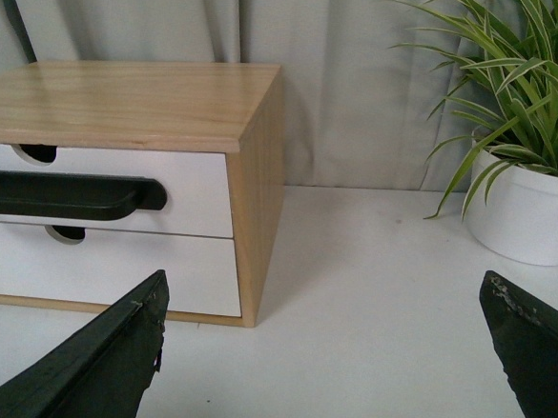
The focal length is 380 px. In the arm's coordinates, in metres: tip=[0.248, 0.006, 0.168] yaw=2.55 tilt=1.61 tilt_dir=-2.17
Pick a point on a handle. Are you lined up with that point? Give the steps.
Handle: pixel (66, 196)
Spot straight below the gripper: below the image
Offset right in the image: about -0.180 m
Offset up in the image: about 0.182 m
Image right, in the arm's axes = (cos(yaw), sin(yaw)) = (cos(2.55), sin(2.55)) = (-0.830, 0.558)
Image up, in the arm's axes = (-sin(yaw), cos(yaw)) = (-0.558, -0.830)
Move = offset right * image right + offset up * image up = -0.180 * (-0.830, 0.558) + 0.182 * (-0.558, -0.830) = (0.048, -0.252) m
Target = tip + move = (0.248, 0.006) + (0.048, -0.252) = (0.296, -0.246) m
Distance to move = sqrt(0.048^2 + (-0.252)^2) = 0.257 m
Lined up (within 0.02 m)? 0.257 >= 0.02, so no
